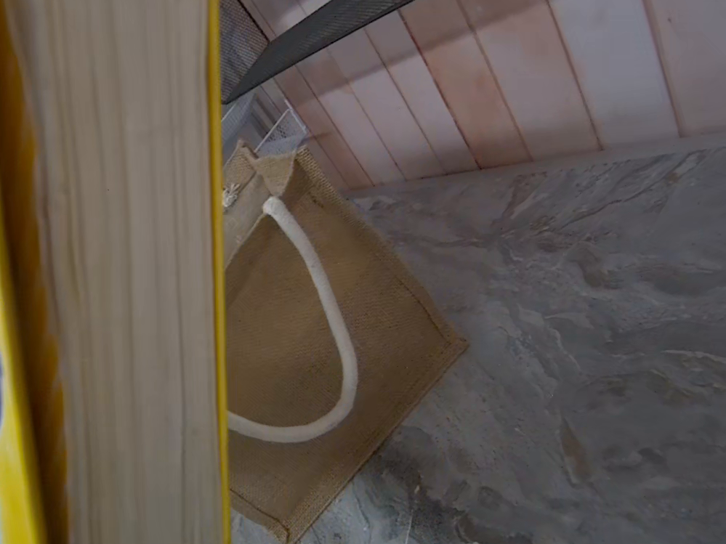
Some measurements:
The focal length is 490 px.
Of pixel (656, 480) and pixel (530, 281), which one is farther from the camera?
Pixel (530, 281)
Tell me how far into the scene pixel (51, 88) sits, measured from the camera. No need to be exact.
63 mm
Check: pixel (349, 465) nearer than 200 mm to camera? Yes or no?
No
